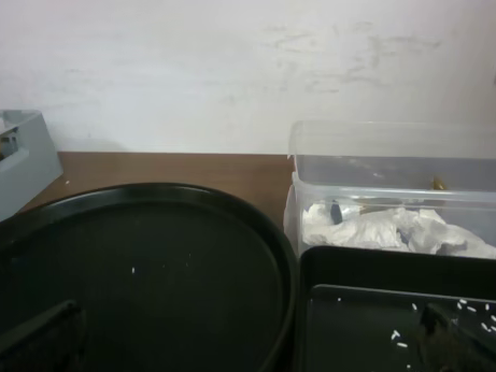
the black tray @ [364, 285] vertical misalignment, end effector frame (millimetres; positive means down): 144
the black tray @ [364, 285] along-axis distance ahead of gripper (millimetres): 190
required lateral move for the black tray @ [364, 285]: right
